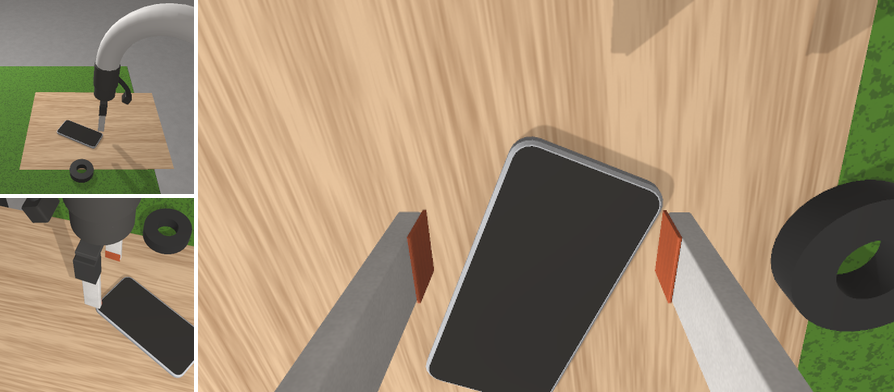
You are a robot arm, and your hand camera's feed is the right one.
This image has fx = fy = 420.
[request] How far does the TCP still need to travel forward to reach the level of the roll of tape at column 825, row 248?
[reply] Projected onto the approach axis, the distance from the fingertips to the roll of tape at column 825, row 248 comes to 0.053 meters.
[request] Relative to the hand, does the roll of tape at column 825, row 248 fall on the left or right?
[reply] Measured against the claw, the roll of tape at column 825, row 248 lies right.
